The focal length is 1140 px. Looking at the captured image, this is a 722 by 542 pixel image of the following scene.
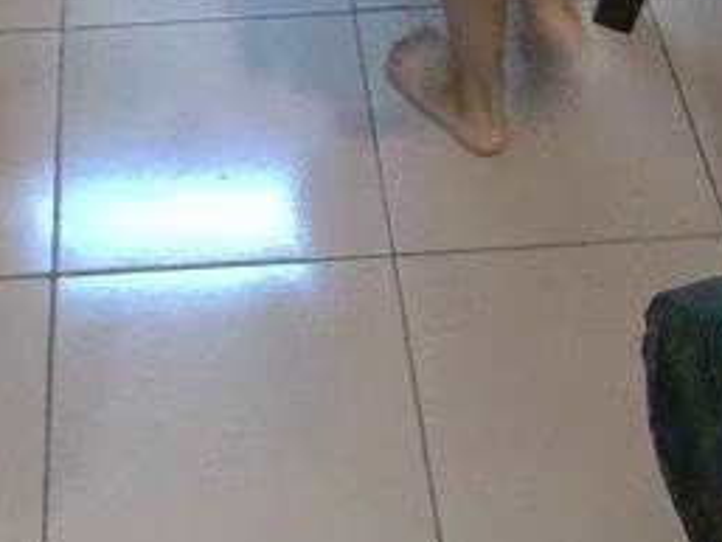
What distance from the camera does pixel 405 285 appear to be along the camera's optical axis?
0.90m

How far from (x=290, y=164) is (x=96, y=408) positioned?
0.27 metres

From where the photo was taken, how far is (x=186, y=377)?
84.8 centimetres

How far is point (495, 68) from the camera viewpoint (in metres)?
0.94

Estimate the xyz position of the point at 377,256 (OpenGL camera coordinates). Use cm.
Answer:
(1.1, 1.1, -91.2)

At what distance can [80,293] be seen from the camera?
2.884 ft

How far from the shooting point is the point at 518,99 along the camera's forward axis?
1.00 meters

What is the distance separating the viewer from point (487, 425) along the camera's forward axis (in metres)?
0.84

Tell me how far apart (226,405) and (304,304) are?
0.340ft

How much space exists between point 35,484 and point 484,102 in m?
0.47

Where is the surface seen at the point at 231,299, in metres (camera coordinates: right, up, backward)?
(-0.102, -0.022, -0.885)

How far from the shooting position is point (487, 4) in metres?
0.89

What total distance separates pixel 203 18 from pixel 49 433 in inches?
16.59

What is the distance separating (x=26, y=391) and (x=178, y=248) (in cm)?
16.7

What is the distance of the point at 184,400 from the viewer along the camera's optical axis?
839 millimetres

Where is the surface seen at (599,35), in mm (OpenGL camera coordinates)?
(209, 210, -1047)

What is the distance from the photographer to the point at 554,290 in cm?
90.4
